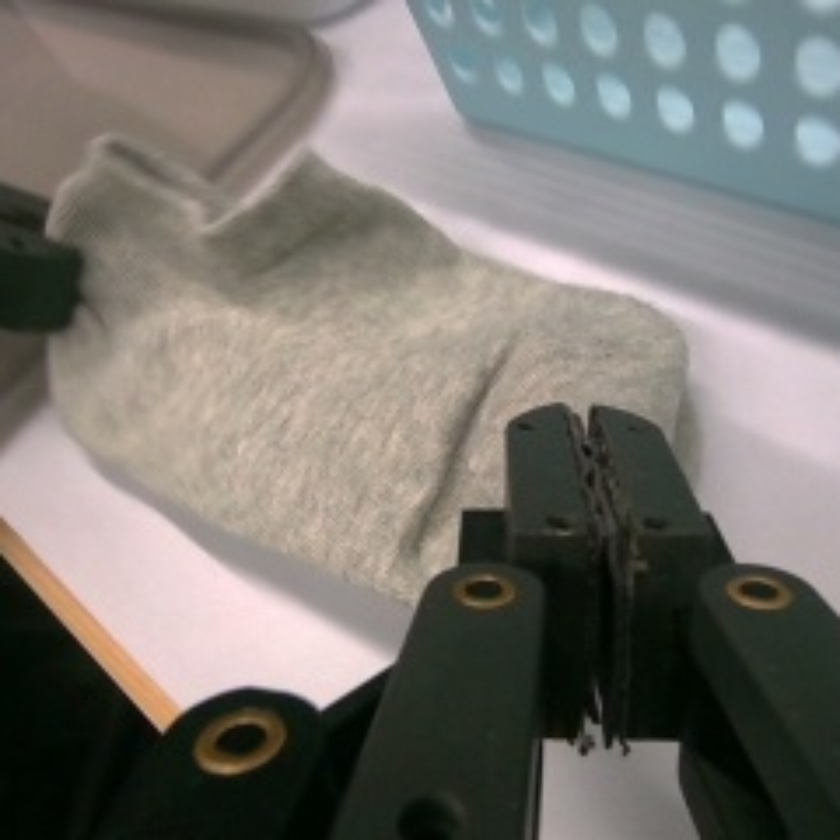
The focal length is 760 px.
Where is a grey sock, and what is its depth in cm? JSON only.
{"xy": [299, 358], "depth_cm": 15.6}
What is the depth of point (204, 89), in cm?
25.6
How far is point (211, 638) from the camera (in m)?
0.145
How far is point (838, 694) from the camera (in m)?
0.054
